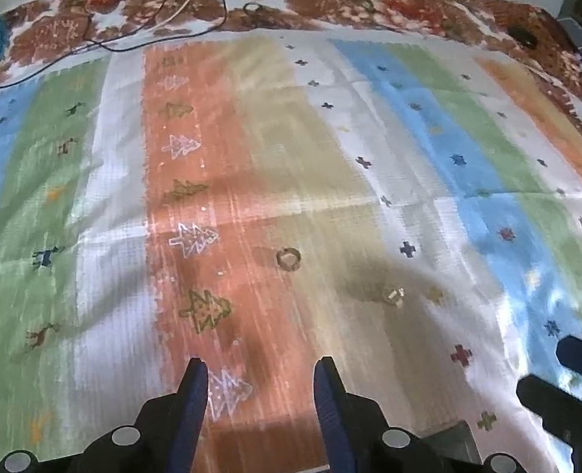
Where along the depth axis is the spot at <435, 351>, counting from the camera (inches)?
That's 10.5 in.
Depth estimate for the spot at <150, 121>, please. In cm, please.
The camera is 40.3 cm from the spot at <150, 121>.
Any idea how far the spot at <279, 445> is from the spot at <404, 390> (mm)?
That's roughly 103 mm.
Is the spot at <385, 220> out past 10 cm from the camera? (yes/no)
yes
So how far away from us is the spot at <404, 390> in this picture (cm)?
The depth is 25.2 cm.
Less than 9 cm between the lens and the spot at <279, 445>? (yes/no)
no
